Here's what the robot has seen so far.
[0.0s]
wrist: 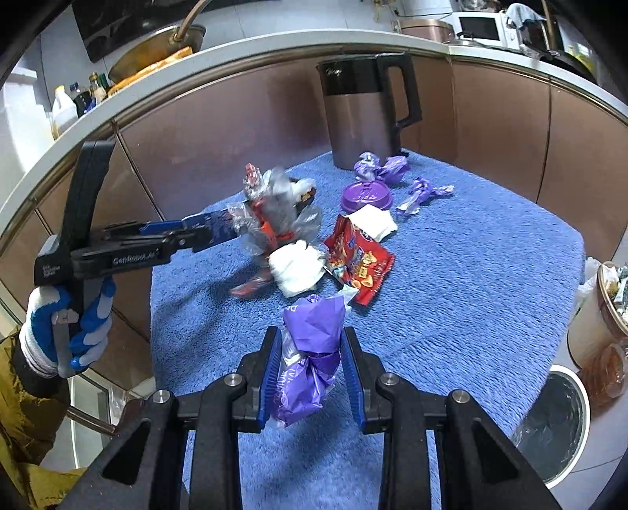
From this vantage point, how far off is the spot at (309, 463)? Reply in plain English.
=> It's about 5.5 in away.
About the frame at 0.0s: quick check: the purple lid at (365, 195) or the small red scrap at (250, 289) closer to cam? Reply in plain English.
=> The small red scrap is closer.
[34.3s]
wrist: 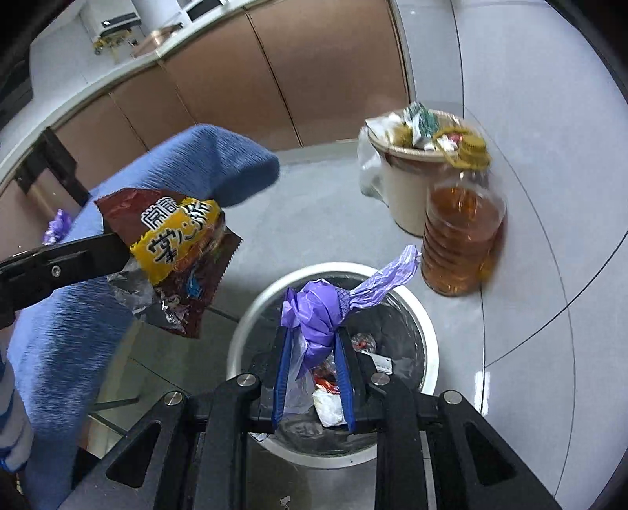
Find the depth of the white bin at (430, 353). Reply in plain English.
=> I'd estimate 8.6 in.
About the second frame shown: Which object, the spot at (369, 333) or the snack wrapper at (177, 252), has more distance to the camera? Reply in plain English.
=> The spot at (369, 333) is further.
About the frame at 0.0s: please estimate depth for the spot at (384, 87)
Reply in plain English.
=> 13.2 in, roughly.
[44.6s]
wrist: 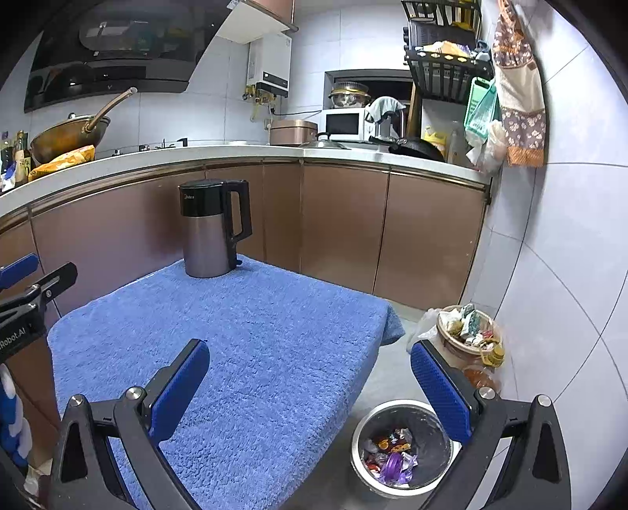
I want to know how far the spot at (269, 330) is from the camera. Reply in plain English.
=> 16.6 in.
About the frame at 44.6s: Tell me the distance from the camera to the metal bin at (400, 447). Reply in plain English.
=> That's 18.5 in.
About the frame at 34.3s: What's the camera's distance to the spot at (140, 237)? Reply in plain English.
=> Its depth is about 3.6 in.
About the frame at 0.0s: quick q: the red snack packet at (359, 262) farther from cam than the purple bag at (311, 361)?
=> Yes
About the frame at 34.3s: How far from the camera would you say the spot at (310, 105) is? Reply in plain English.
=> About 29.0 in from the camera.
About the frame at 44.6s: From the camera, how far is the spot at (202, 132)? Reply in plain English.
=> That's 44.6 in.
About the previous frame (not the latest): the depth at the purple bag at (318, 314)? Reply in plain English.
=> The purple bag at (318, 314) sits about 4.4 in away.
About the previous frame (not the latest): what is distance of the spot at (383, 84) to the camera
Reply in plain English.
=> 23.6 in.
